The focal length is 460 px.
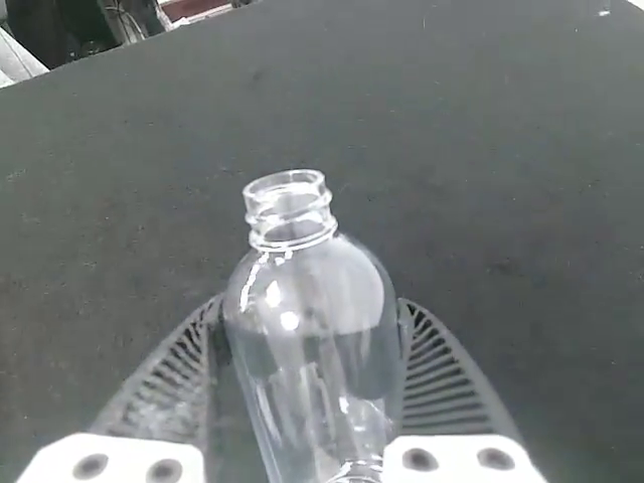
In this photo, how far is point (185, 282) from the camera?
0.877ft

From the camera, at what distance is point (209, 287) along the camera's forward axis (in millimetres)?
264

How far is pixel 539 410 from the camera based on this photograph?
0.712ft

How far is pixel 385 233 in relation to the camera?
26.8 centimetres

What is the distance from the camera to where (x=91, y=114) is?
341 mm

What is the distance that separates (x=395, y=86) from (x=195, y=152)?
0.15 meters

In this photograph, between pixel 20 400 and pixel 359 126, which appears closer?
pixel 20 400

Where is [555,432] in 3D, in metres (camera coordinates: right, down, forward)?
(0.111, 0.090, 0.212)

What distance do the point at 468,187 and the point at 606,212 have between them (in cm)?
7.6

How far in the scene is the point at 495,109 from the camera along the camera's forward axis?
0.30 meters

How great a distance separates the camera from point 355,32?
351 millimetres

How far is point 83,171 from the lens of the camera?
31.5 centimetres

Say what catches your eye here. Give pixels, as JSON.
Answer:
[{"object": "upright bottle", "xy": [302, 343]}]

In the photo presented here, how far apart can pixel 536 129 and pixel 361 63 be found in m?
0.13

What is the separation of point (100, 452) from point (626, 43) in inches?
15.21

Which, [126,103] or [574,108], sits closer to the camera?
[574,108]

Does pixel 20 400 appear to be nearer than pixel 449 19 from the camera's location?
Yes

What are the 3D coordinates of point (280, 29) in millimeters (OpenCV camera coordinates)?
(-29, -164, 363)
